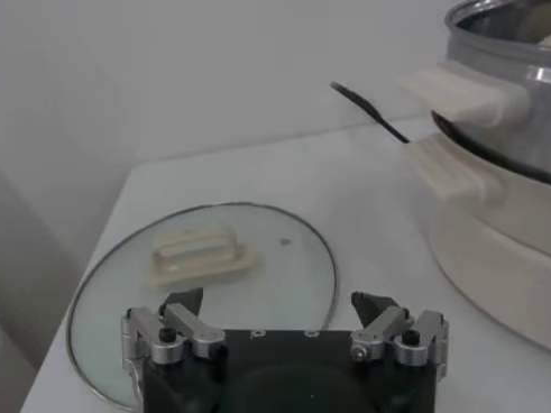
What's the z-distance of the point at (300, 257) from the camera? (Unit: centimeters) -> It's roughly 41.0 centimeters from the lens.
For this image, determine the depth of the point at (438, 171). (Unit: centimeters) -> Maybe 28.7 centimeters.
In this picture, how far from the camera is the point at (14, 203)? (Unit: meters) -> About 0.654 meters from the camera.
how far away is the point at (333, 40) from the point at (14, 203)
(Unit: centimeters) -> About 63.1 centimeters, straight-line.
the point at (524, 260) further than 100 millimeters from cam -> yes
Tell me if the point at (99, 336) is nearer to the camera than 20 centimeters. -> no
